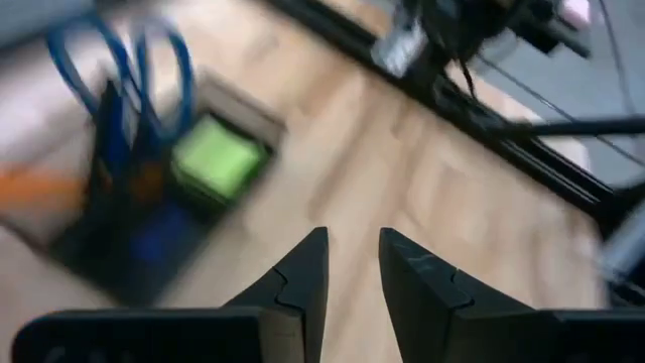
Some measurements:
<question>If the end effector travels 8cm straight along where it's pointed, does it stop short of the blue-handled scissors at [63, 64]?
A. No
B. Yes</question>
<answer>B</answer>
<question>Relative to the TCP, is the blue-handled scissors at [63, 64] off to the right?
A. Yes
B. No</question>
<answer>B</answer>
